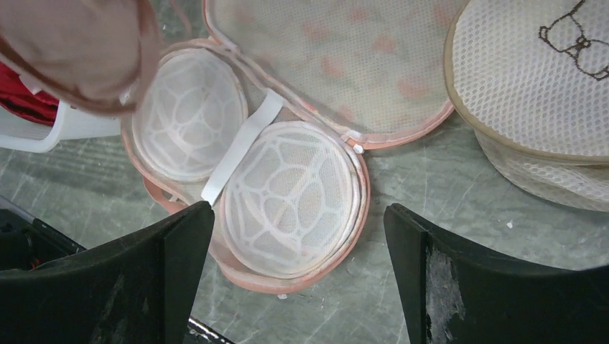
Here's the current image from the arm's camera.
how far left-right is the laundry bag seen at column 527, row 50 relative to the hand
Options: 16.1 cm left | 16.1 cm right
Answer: 16.1 cm right
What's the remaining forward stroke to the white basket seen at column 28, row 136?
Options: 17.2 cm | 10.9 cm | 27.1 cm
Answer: 17.2 cm
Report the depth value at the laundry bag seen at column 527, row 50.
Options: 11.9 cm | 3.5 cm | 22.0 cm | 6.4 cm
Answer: 22.0 cm
